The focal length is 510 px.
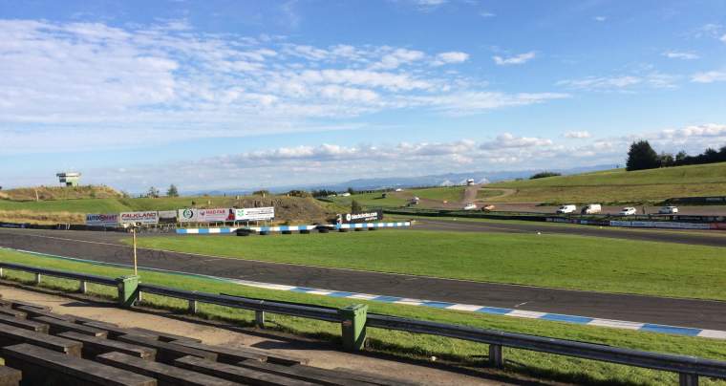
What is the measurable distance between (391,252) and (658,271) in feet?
50.8

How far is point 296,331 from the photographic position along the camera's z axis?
9.53m

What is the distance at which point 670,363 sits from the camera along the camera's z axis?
6062mm

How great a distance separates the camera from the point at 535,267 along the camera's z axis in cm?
2642

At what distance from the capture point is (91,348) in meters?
6.31

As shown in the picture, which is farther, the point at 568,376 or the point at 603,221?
the point at 603,221

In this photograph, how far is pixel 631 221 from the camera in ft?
189

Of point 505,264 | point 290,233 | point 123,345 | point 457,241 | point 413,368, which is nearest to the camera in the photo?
point 123,345

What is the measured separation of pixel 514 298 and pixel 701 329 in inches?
227

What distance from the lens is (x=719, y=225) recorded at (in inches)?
1978

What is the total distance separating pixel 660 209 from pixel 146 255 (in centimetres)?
6804

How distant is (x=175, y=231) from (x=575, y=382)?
160ft

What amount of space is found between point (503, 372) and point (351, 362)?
221 cm

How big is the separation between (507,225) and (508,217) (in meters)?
9.85

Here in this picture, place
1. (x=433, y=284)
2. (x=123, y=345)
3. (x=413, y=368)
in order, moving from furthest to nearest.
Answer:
(x=433, y=284), (x=413, y=368), (x=123, y=345)

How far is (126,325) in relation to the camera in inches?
394

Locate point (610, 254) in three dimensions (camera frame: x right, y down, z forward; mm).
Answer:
(14908, 3705, 30906)

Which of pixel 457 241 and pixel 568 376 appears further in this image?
pixel 457 241

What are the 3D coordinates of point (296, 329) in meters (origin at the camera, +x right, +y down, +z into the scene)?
(-1.25, 2.57, 9.69)

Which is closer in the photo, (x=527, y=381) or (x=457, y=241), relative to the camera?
(x=527, y=381)

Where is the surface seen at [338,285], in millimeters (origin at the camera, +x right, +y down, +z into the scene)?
(-989, 3742, 20859)

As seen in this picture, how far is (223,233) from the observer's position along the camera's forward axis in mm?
50375

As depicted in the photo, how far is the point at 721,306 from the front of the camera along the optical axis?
55.2 feet
